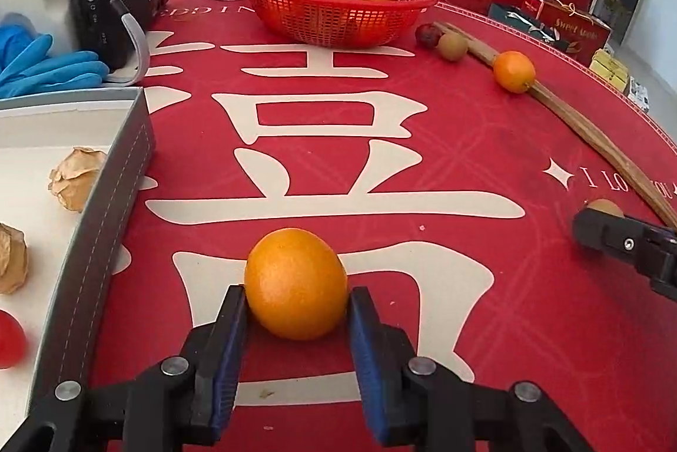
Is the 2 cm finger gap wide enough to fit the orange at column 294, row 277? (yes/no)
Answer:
No
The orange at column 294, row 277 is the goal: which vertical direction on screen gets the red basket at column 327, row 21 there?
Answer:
Down
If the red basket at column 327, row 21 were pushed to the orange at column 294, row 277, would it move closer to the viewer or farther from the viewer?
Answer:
Closer
